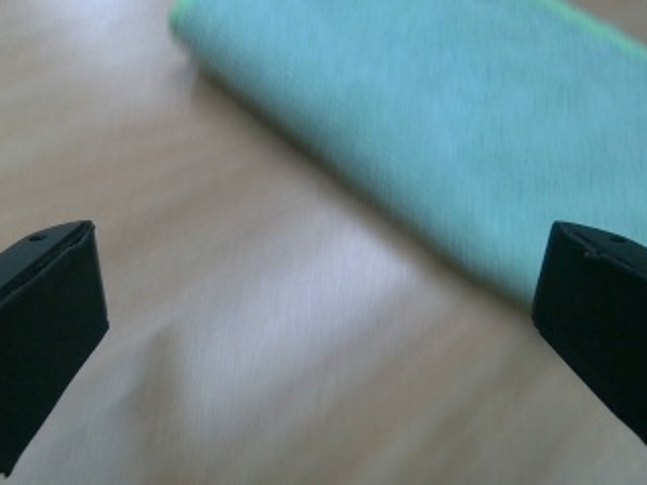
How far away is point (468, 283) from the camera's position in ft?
0.443

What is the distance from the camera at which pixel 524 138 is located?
159mm

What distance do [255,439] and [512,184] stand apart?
0.107 m

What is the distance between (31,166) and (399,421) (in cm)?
14.0

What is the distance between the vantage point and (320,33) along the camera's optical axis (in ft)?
0.547

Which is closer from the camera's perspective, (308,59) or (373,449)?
(373,449)

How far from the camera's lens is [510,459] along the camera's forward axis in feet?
0.372

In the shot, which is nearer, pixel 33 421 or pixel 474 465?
pixel 33 421

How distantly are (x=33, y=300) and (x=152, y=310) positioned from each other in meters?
0.061

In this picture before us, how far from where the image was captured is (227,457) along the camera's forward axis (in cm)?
10.7

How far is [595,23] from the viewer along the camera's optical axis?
198 mm

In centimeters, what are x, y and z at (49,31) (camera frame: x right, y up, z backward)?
(-11.1, 8.6, -16.9)

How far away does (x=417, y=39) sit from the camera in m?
0.176

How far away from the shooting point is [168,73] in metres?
0.164

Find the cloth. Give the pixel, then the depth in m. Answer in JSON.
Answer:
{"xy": [510, 152], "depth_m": 0.152}

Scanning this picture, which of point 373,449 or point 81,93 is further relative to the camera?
point 81,93

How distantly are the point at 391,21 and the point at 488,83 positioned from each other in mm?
46

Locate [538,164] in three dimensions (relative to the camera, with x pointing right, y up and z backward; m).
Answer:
(0.071, 0.026, -0.151)
